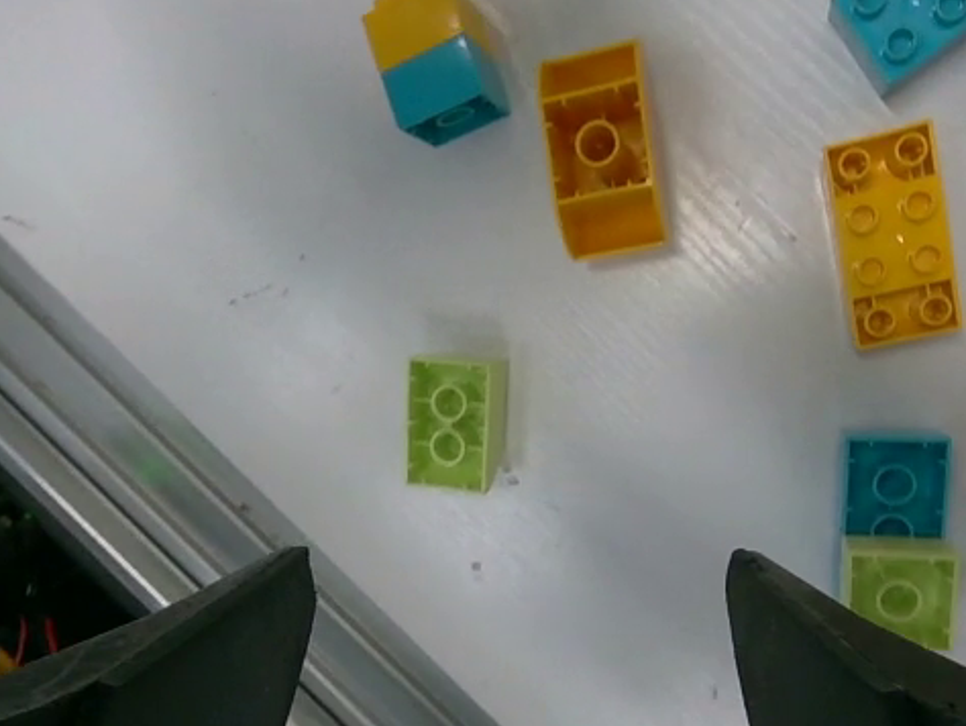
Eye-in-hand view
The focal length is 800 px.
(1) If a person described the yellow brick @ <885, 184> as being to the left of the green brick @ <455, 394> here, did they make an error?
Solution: Yes.
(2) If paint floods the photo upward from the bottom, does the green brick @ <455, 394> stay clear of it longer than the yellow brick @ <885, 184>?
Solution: No.
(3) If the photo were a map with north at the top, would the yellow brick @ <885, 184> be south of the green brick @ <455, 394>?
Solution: No.
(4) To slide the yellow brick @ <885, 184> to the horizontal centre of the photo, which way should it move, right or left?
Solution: Left.
